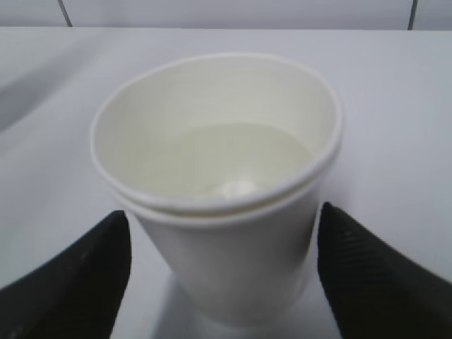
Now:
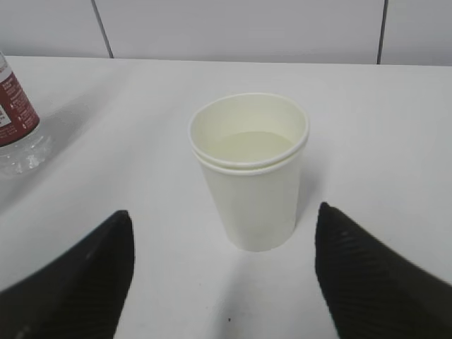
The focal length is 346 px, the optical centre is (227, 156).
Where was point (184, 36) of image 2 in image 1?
out of view
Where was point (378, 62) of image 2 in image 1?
[410, 28]
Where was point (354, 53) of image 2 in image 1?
[378, 16]
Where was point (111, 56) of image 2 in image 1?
[69, 25]
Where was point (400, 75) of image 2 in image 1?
[443, 45]
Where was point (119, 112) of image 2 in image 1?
[64, 94]
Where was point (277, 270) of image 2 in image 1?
out of view
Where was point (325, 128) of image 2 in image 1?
[345, 118]
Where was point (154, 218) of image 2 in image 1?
hidden
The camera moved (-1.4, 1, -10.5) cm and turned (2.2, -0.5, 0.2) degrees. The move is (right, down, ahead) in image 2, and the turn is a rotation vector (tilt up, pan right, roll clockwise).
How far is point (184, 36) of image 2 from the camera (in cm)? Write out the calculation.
Same point in image 1: out of view, so can't triangulate
Depth by eye ≈ 50.9 cm
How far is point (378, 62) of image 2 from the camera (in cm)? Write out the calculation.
Same point in image 1: (410, 28)
Lens distortion: small
With the camera's turn undone = (410, 28) rotated by (-2.2, 0.5, -0.2) degrees = (411, 42)
Parallax in x = 411 - 378 = 33 px
Pixels from centre = 411 - 227 = 184 px
Depth = (focal length × move right - pixels from centre × move ahead) / parallax = (346 × (-1.4) - 184 × (-10.5)) / 33 = (-484.4 - (-1932)) / 33 = 1447.6 / 33 = 43.9 cm
